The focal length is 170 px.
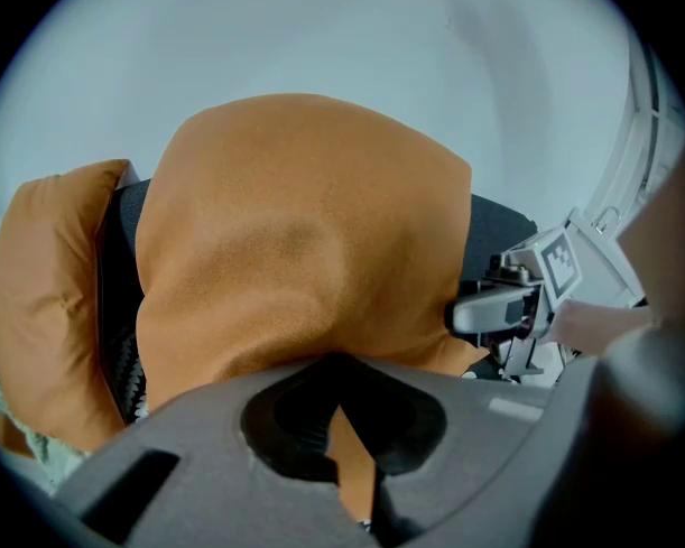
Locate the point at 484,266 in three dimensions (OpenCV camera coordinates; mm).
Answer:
(351, -19, 347)

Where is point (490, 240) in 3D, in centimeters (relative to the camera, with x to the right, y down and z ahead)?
(35.3, -7.9, 32.6)

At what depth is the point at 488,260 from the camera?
0.345m

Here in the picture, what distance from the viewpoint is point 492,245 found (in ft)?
1.090

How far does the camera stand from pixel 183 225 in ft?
0.288

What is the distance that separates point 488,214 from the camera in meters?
0.303

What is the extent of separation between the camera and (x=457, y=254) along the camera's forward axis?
163 millimetres

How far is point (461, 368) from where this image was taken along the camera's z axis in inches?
8.60

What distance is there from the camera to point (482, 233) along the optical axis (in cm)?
31.3

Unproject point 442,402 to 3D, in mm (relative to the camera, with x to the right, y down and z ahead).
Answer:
(38, 50, 50)

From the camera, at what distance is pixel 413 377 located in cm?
7.4

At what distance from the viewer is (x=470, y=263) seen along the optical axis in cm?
33.0
